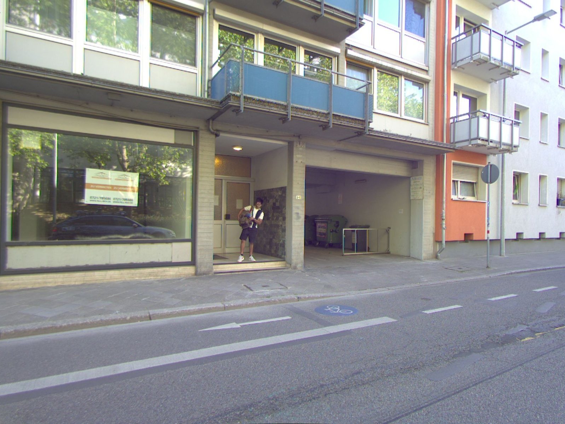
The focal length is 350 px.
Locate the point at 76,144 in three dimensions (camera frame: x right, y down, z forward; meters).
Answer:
(-4.87, -1.53, 8.36)

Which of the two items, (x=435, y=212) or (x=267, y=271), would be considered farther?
(x=435, y=212)

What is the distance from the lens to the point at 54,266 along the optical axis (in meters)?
6.94

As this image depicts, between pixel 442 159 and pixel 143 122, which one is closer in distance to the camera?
pixel 143 122

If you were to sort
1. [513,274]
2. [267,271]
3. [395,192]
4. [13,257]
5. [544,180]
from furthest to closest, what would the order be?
[544,180] > [395,192] > [513,274] > [267,271] > [13,257]

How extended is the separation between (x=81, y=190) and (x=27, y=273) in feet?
5.84

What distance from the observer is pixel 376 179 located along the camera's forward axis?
14.1 meters

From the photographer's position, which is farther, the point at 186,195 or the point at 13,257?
the point at 186,195

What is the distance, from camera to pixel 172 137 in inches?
317

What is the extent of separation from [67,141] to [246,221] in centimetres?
447

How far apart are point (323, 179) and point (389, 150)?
208 inches

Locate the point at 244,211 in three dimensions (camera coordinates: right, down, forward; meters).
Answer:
(-0.99, 0.00, 9.12)

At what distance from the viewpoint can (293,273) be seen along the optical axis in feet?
28.6

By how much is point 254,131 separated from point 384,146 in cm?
459

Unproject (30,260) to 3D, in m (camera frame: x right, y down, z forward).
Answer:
(-4.83, 0.90, 6.79)

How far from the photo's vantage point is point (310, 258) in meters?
10.7

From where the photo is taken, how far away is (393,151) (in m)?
11.3

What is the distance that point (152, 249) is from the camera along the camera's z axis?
785 centimetres

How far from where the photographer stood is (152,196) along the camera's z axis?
13507 mm

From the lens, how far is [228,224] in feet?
36.8

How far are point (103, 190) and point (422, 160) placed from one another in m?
9.89

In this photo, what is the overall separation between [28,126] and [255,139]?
15.9 feet

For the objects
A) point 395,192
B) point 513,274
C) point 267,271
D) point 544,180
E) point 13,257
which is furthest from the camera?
point 544,180
